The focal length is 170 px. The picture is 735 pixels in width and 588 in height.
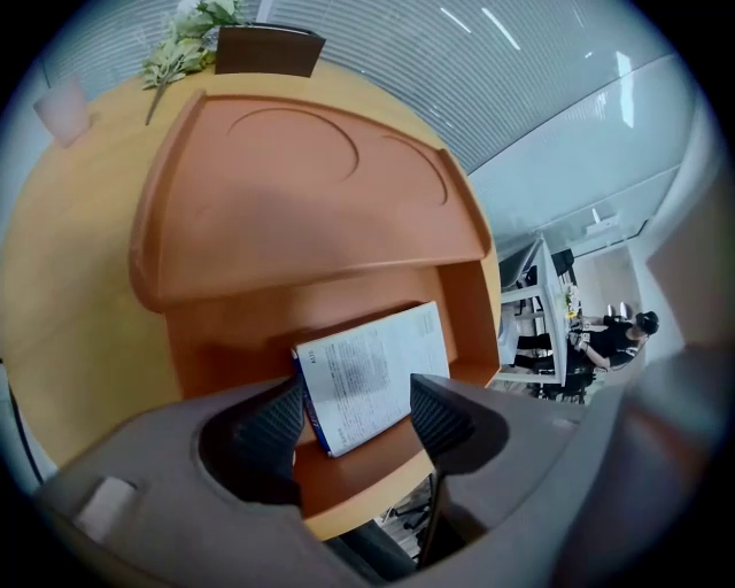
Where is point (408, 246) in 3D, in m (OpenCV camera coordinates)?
(0.027, -0.029, 0.106)

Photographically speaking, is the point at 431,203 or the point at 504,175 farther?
the point at 504,175

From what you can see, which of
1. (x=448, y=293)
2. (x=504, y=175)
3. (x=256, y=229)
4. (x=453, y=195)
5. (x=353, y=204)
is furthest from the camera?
(x=504, y=175)

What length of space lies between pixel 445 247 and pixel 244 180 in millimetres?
137

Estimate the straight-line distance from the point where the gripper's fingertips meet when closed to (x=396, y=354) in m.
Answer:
0.026

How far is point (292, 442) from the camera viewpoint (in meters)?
0.070

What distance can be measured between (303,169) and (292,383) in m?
0.120

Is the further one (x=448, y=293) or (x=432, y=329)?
(x=448, y=293)

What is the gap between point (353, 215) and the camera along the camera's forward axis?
0.304ft

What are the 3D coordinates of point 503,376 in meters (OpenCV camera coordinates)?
(1.367, 0.830, 1.357)

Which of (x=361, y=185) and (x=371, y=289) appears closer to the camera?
(x=361, y=185)

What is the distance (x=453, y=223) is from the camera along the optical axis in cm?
14.2

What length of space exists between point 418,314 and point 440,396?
8.8 centimetres

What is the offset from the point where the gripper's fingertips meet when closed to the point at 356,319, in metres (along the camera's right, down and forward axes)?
(-0.016, -0.031, 0.030)

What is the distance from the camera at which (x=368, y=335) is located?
0.398 ft

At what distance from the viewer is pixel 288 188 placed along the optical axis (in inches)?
3.10

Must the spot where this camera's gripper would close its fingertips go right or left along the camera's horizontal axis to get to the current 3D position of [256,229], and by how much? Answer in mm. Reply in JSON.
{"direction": "left", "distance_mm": 57}

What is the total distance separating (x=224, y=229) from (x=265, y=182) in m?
0.034

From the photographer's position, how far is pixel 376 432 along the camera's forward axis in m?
0.111

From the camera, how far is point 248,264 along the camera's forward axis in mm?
63

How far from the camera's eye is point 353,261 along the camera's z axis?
0.281ft

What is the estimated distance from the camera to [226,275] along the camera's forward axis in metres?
0.058

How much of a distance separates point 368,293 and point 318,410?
9.8cm

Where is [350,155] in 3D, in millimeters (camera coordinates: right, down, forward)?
(-11, -97, 104)

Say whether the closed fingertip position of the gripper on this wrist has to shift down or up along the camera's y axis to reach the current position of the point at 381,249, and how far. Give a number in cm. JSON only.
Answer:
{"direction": "up", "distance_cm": 7.8}

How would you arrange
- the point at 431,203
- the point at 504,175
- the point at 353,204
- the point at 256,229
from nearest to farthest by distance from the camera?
the point at 256,229
the point at 353,204
the point at 431,203
the point at 504,175

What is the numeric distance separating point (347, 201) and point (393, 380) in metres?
0.129
